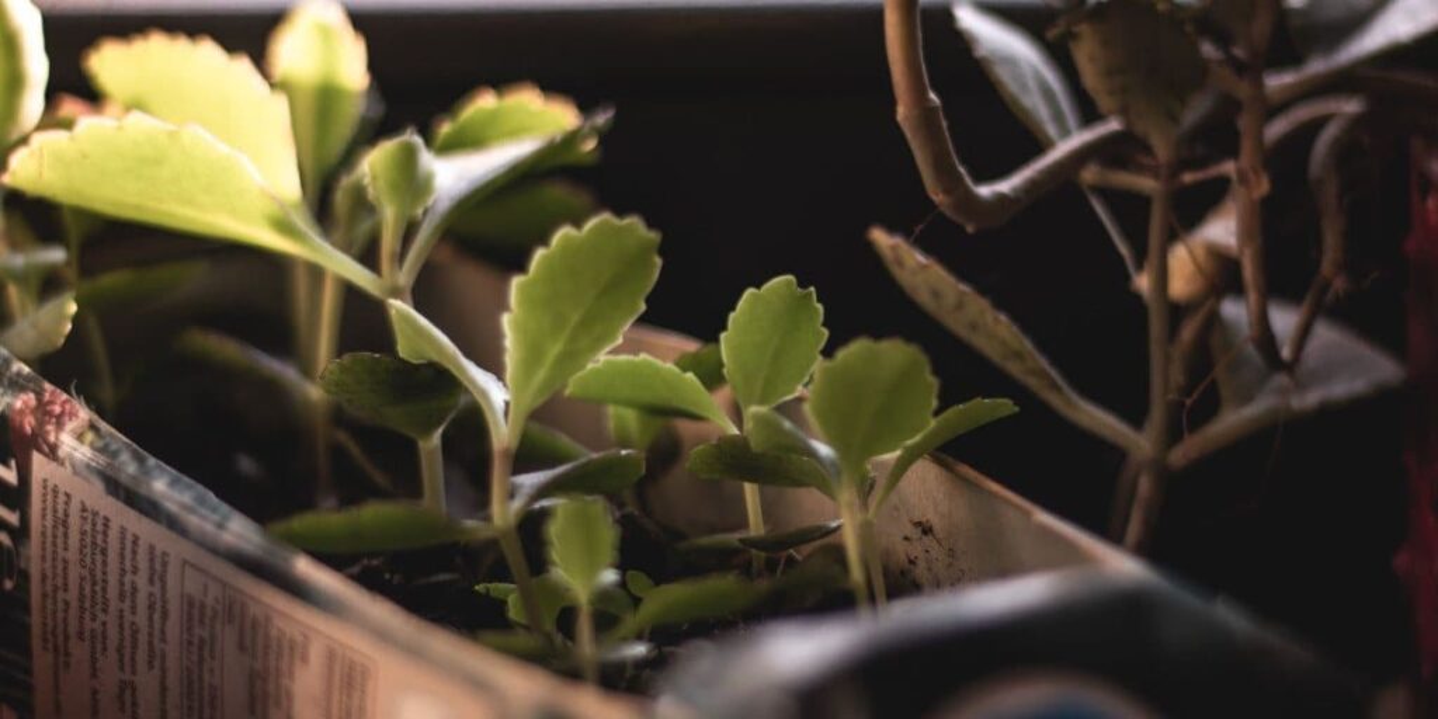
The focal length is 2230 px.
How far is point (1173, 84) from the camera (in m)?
0.409
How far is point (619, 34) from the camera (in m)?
0.547
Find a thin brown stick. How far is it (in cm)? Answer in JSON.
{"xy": [1155, 368], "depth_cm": 42.2}
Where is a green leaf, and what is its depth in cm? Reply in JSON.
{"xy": [996, 339], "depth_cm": 41.2}
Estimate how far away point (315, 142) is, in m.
0.450
